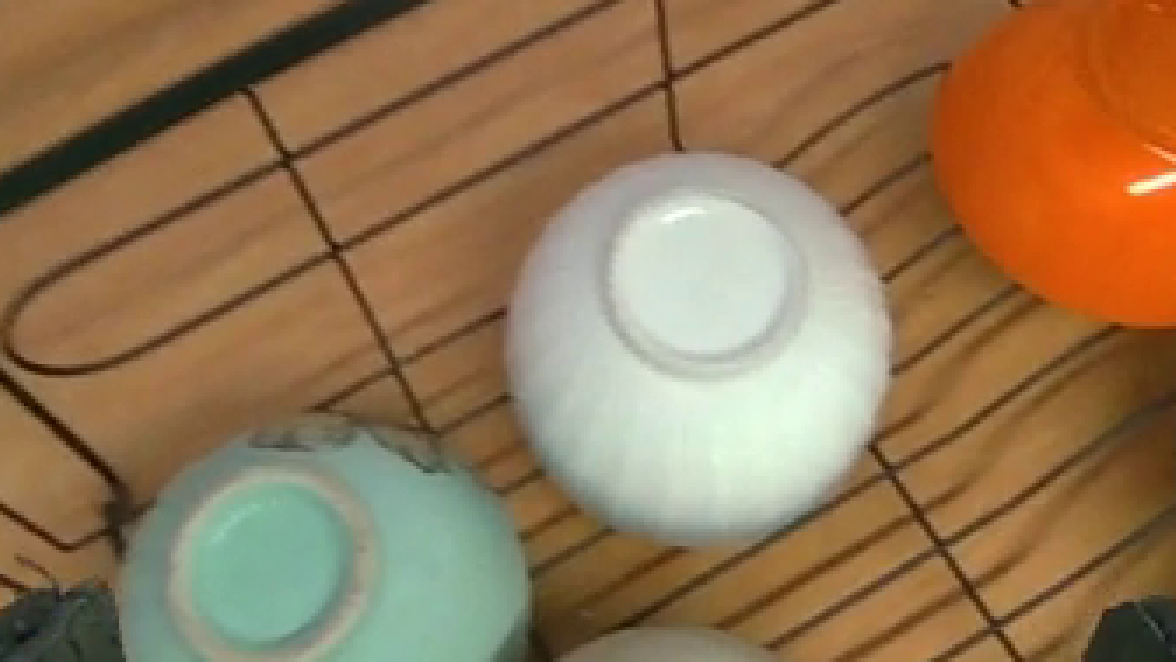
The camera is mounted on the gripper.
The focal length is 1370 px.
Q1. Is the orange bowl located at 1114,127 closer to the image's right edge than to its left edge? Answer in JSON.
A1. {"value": "yes"}

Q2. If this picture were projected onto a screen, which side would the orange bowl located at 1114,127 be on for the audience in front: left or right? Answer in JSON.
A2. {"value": "right"}

